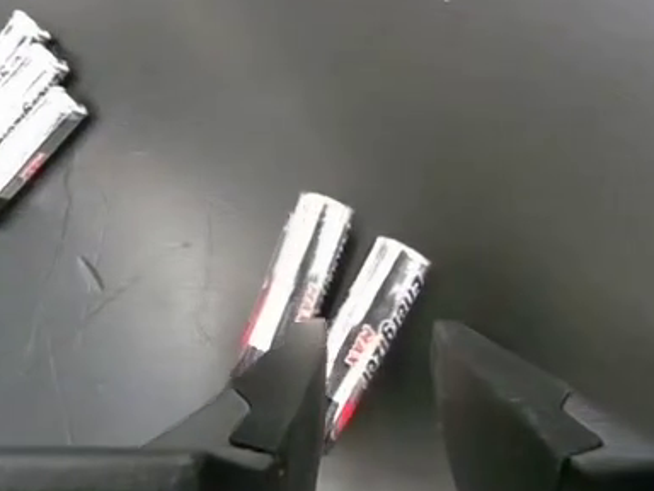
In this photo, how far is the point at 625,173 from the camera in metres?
0.129

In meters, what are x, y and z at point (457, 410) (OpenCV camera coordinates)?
(0.021, 0.027, 0.088)

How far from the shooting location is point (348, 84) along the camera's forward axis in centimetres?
14.2

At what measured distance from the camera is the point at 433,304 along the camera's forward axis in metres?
0.133

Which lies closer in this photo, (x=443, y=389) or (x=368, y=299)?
(x=443, y=389)

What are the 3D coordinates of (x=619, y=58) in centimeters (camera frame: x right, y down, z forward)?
(7.1, -4.5, 13.2)

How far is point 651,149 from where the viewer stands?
12.9cm

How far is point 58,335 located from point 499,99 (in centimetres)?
12.9

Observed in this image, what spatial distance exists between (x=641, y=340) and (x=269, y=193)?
9.5 cm

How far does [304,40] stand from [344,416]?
95mm

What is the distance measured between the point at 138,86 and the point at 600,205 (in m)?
0.122

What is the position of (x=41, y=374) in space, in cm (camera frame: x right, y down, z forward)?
(-7.6, 3.4, 14.5)

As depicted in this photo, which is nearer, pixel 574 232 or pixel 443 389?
pixel 443 389

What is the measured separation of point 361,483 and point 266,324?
4.4 cm

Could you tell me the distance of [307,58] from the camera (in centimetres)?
14.4

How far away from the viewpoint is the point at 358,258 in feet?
0.447

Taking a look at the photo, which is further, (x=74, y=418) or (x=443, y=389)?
(x=74, y=418)

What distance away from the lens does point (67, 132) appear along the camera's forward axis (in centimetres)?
15.1

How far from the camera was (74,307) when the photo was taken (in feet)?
0.479

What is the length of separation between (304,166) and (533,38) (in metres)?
0.065

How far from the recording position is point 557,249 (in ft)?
0.426
